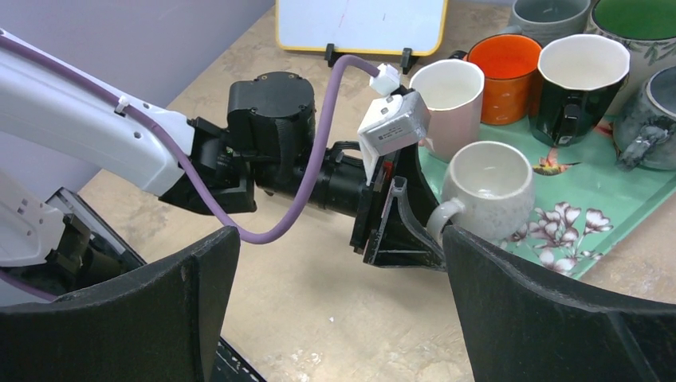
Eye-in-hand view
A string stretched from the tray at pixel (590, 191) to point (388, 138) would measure 0.29 meters.
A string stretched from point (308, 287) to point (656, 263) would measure 0.37 meters.
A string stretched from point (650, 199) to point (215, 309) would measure 0.46 meters.
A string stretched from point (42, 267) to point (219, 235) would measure 0.40 meters.
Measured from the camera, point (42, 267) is 0.39 meters away.
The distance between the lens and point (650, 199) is 0.37 meters.
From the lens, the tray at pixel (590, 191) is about 0.40 meters away.
